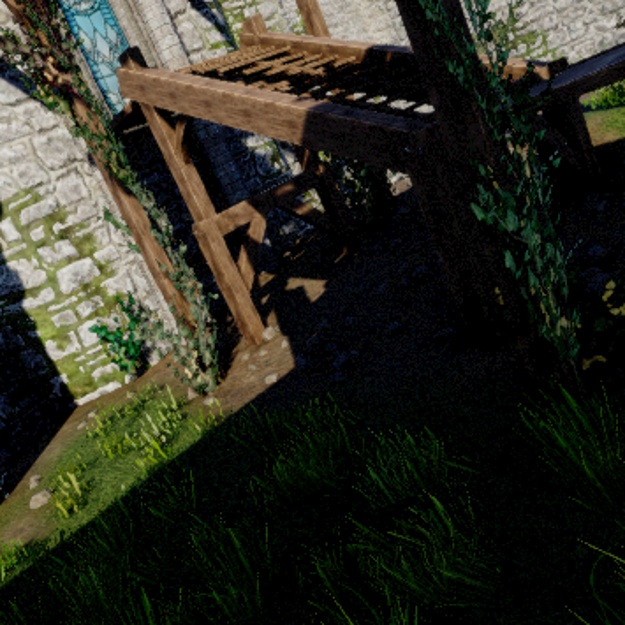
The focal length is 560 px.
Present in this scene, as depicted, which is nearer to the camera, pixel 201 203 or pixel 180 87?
pixel 180 87

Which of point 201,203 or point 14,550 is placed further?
point 201,203

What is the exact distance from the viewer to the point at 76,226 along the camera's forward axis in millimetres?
11849

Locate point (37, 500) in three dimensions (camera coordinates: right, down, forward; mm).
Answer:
(-4020, 2742, 7730)

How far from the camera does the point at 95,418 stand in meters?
10.1

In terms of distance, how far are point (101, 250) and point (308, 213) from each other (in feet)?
15.4

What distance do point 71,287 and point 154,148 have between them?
3991mm

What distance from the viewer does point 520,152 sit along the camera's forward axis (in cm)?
471

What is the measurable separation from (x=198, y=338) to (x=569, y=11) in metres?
28.6

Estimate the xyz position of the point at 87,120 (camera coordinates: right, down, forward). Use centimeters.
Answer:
(-358, -303, 854)

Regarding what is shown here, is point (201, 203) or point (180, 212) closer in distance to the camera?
point (201, 203)

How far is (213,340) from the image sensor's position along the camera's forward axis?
9.55 meters

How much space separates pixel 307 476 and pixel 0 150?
9.73 metres

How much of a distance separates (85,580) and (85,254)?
8.50 metres

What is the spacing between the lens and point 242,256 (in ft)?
35.4

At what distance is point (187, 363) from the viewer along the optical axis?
909cm

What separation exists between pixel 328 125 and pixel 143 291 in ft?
23.5

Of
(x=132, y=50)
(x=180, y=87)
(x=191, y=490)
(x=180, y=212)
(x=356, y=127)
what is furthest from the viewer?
(x=180, y=212)

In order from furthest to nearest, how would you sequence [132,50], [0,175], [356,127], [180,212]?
[180,212] > [0,175] > [132,50] > [356,127]

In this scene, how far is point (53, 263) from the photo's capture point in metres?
11.6

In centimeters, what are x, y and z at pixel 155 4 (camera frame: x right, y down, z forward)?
(-370, -716, 1282)

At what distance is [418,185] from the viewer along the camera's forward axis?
6680 millimetres

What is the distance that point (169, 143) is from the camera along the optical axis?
32.2ft
